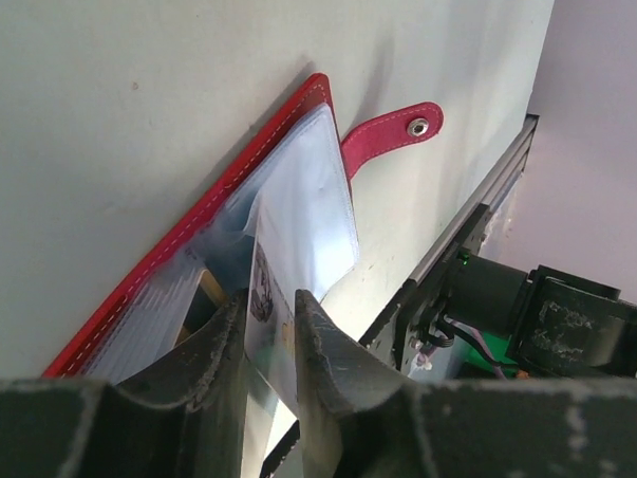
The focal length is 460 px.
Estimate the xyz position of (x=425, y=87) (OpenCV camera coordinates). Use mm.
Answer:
(58, -83, 256)

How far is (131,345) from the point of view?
110mm

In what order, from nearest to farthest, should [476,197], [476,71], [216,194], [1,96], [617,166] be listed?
[1,96] < [216,194] < [476,71] < [476,197] < [617,166]

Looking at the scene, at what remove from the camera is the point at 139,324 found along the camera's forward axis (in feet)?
0.373

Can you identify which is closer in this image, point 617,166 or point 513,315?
point 513,315

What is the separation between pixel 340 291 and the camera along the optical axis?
0.247 meters

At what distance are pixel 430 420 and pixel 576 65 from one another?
25.55 inches

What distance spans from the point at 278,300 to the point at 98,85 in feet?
0.281

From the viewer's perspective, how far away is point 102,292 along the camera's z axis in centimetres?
11.2

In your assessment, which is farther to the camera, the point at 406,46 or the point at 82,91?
the point at 406,46

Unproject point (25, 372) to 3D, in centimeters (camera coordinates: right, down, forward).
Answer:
(-6.9, 3.1, 9.9)

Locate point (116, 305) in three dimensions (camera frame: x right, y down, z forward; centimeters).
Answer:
(-5.3, 1.7, 11.5)

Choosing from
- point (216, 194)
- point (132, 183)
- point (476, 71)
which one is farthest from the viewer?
point (476, 71)

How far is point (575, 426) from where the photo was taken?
33 mm

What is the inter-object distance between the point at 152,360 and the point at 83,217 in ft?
0.125

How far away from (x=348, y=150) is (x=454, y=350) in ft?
1.725

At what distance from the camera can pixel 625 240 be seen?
64.6 centimetres

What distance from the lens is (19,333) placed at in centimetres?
9.5

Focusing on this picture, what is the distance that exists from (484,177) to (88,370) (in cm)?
43.1

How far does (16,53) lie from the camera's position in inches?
3.08

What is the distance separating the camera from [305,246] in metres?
0.176

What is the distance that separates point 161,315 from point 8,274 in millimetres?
37

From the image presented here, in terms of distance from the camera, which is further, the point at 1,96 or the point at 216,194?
the point at 216,194
